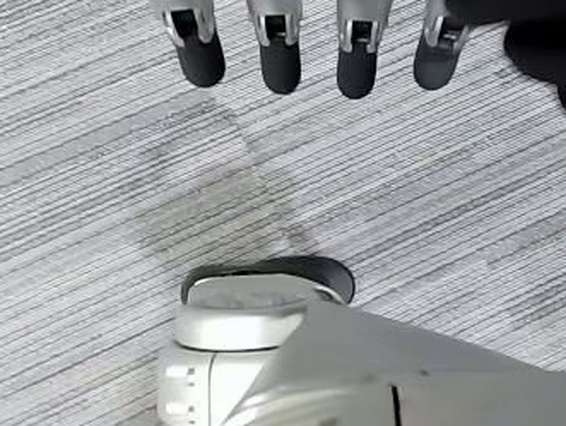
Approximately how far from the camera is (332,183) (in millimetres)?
637

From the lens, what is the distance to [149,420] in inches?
25.28

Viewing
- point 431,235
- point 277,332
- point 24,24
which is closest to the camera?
point 277,332

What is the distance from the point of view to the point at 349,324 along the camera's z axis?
243mm

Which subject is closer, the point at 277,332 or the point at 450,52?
the point at 450,52

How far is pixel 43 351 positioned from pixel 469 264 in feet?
1.632

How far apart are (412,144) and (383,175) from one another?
5.2 cm

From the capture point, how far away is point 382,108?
2.088 feet

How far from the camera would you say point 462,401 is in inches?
5.27

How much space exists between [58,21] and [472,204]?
0.553m

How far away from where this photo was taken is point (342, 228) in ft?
2.079

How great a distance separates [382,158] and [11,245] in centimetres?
44.3

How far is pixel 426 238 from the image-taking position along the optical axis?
62.4 centimetres

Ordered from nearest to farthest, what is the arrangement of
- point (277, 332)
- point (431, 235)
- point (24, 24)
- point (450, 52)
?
point (450, 52) → point (277, 332) → point (431, 235) → point (24, 24)

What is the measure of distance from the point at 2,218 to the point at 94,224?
0.345 ft

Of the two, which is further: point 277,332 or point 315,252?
point 315,252

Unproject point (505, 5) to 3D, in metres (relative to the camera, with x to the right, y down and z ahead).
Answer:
(0.027, -0.026, 0.061)

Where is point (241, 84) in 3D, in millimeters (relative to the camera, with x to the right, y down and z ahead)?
(-49, -158, 654)

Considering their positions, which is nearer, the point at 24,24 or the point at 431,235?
the point at 431,235

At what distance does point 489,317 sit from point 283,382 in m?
0.497

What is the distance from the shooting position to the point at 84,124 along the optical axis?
0.667 metres

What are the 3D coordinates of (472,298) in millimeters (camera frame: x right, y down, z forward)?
(224, 101, 616)

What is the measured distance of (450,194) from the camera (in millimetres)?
624
